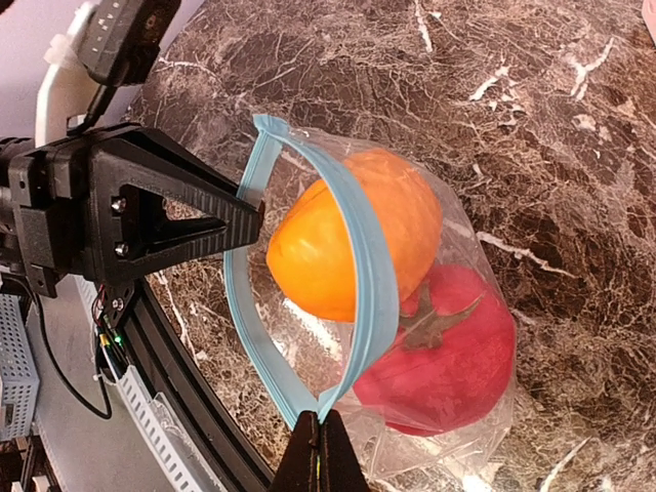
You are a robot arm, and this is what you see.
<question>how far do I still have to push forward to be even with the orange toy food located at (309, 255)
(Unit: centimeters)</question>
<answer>~4.3 centimeters</answer>
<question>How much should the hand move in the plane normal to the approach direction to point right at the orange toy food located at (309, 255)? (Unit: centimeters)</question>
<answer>left by 0.4 centimeters and up by 3.4 centimeters</answer>
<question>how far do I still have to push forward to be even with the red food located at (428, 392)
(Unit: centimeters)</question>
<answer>~3.2 centimeters</answer>
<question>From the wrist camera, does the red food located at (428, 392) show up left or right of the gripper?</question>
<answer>right</answer>
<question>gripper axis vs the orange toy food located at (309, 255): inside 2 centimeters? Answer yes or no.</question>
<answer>no</answer>
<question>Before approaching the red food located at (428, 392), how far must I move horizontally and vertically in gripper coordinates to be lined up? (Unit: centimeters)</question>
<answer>right by 4.5 centimeters and down by 2.5 centimeters</answer>
